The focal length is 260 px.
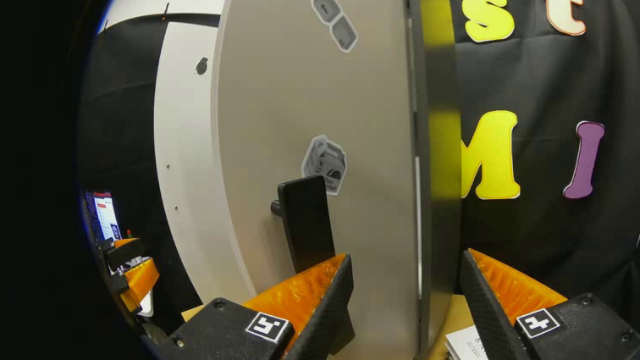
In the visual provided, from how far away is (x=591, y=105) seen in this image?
1.335ft

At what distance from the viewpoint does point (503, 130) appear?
0.629 metres

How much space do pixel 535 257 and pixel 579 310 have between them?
0.952 meters

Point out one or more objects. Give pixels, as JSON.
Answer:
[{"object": "dark handle", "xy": [304, 220]}]

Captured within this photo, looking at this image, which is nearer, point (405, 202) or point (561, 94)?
point (405, 202)

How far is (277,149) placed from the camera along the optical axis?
160 millimetres

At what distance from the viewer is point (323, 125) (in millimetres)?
189

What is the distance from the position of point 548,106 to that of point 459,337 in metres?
0.795

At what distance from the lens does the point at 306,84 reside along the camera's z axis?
170 millimetres

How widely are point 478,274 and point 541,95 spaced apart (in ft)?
2.615

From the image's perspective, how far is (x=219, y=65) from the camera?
117mm

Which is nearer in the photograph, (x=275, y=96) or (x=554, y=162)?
(x=275, y=96)

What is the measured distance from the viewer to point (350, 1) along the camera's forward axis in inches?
7.18

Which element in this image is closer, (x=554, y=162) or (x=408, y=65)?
(x=408, y=65)

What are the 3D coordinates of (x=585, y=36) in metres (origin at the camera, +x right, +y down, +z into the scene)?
(0.814, -0.566, 0.321)

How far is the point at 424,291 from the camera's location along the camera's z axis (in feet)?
1.179

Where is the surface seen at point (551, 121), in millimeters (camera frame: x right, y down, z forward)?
(689, -205, 520)

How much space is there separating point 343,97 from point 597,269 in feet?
3.804
